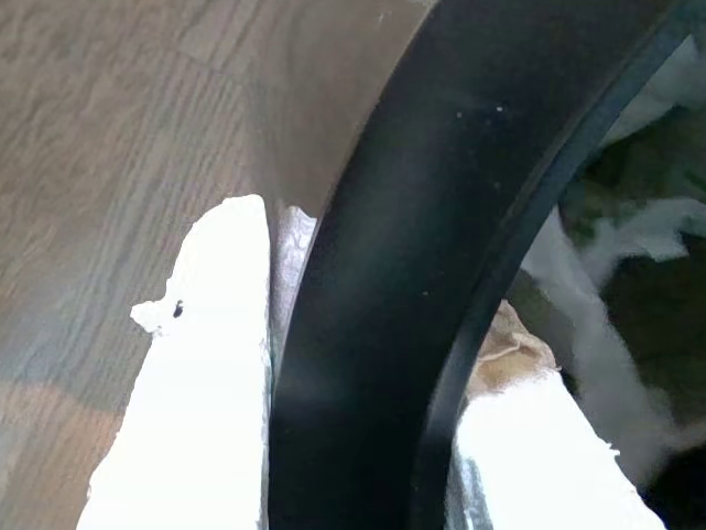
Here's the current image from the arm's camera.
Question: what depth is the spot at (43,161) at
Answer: 22.0 inches

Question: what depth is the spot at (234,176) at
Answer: 22.3 inches

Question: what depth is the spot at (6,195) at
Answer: 22.4 inches

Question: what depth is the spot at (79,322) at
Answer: 23.9 inches

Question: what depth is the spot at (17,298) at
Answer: 23.7 inches

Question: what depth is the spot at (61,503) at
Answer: 26.4 inches

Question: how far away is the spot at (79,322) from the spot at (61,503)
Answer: 7.8 inches

